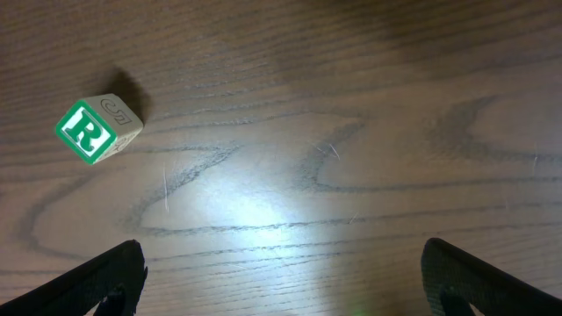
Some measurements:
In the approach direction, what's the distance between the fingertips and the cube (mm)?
83
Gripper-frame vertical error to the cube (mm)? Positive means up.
19
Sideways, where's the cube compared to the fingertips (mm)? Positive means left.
103
